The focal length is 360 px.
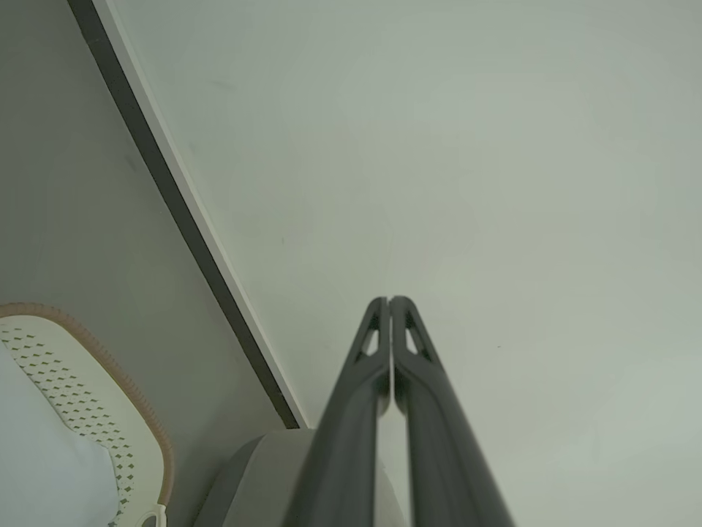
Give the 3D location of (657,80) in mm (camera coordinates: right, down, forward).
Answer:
(450, -271, 482)

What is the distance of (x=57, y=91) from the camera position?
0.540 metres

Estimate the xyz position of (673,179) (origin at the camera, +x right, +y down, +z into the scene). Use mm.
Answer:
(533, -141, 537)

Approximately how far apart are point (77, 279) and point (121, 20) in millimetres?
400

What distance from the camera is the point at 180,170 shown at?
66.8 cm

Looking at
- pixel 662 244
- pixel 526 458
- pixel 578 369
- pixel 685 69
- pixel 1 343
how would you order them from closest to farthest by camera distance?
pixel 1 343 < pixel 685 69 < pixel 662 244 < pixel 578 369 < pixel 526 458

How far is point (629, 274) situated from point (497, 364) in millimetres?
326

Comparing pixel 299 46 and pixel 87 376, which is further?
pixel 299 46

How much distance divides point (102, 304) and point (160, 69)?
381mm

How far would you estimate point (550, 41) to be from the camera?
48.7 cm

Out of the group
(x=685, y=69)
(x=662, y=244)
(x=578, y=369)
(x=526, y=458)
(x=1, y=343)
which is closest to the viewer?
(x=1, y=343)

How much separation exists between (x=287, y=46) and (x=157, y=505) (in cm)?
64.3

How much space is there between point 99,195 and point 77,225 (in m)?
0.065

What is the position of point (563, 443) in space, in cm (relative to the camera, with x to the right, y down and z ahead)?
(56.3, 47.8, 87.0)

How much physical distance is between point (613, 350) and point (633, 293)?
147 millimetres

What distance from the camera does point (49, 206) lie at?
20.00 inches

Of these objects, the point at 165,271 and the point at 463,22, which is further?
the point at 165,271

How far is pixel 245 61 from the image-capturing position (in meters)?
0.569

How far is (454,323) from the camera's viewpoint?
74.4 centimetres

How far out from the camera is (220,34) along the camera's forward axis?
556 millimetres

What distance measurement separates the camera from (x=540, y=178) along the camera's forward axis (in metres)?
0.576

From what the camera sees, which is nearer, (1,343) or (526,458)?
(1,343)

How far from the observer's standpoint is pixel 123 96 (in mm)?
621
